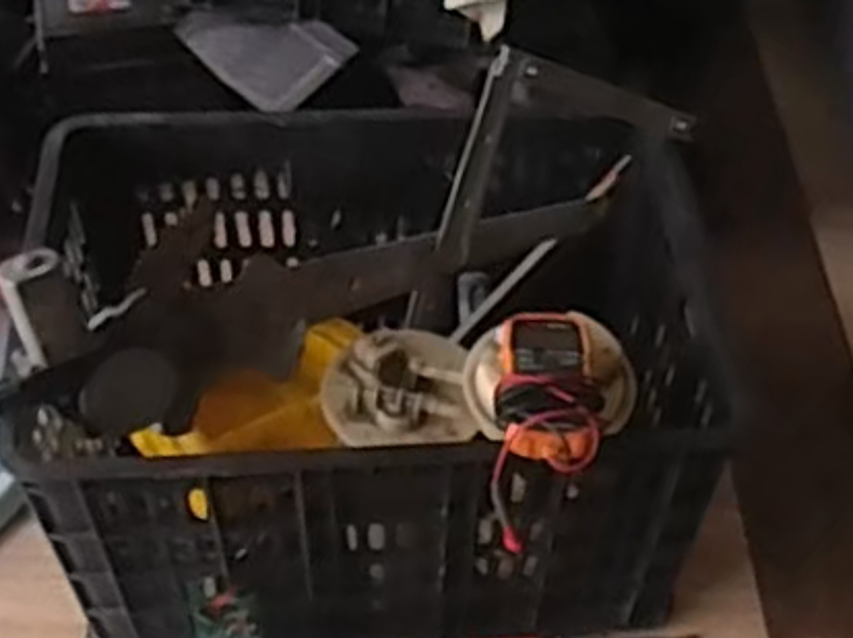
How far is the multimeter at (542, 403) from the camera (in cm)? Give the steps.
Opposite edges: (559, 314), (559, 471)
True size ≈ 10.6 cm
Size in pixels = 471 − 314 = 157 px
Focal length ≈ 1210 px
Distance = focal length × true size / size in pixels = 1210 × 10.6 / 157 = 81.7 cm
